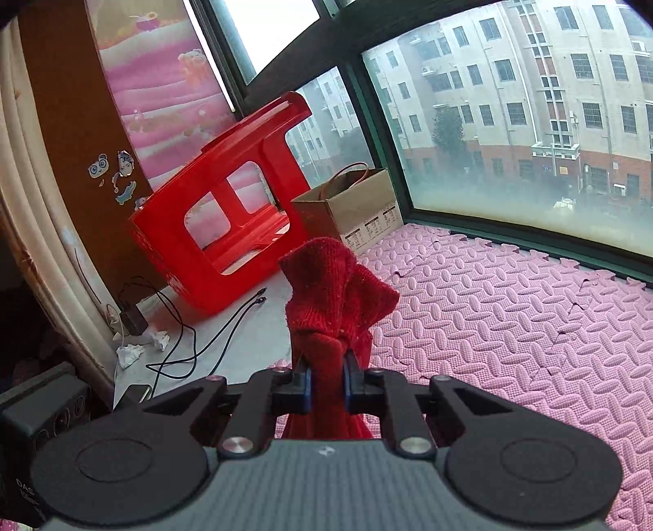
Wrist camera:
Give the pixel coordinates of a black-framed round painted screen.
The camera can't see the black-framed round painted screen from here.
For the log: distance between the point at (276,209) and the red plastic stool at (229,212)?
~192 millimeters
